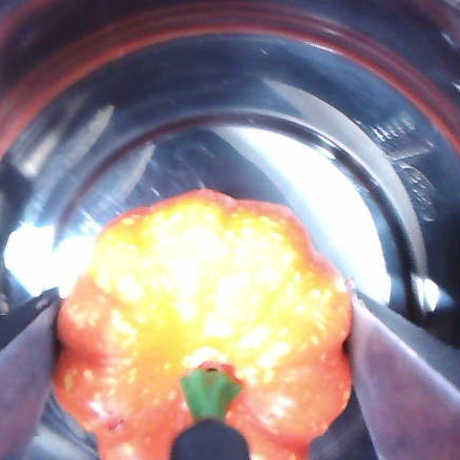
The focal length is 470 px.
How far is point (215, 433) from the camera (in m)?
0.08
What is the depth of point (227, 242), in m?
0.11
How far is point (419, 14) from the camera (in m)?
0.13
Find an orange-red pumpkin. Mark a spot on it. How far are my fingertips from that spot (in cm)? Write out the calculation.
Where the fingertips would meet: at (202, 297), depth ≈ 13.4 cm
Orange-red pumpkin: at (205, 323), depth ≈ 10.6 cm
Forward = object depth - fingertip depth = 10.6 - 13.4 = -2.8 cm
Right of the fingertips ≈ 0.1 cm
Down from the fingertips ≈ 0.1 cm
Total distance = √(forward² + right² + down²) = √((-2.8)² + 0.1² + 0.1²) = 2.8 cm
